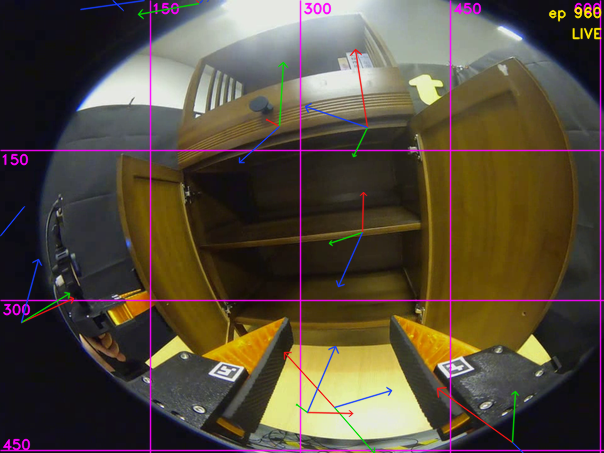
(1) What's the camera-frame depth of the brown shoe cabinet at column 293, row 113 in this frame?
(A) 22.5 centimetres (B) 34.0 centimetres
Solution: (B)
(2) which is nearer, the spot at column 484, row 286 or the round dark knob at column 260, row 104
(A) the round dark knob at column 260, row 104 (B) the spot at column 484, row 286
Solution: (B)
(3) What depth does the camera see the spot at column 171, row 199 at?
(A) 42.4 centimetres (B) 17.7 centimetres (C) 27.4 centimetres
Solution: (A)
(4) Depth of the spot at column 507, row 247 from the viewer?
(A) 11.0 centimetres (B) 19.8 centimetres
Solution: (A)
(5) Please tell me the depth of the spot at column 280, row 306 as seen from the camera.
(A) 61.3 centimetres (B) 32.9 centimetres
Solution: (A)
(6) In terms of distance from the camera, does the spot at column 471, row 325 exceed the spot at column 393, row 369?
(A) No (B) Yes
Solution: (A)
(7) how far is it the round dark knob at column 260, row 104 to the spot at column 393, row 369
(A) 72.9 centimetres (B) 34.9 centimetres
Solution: (A)
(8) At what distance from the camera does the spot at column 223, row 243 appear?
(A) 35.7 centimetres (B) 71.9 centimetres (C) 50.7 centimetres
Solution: (C)
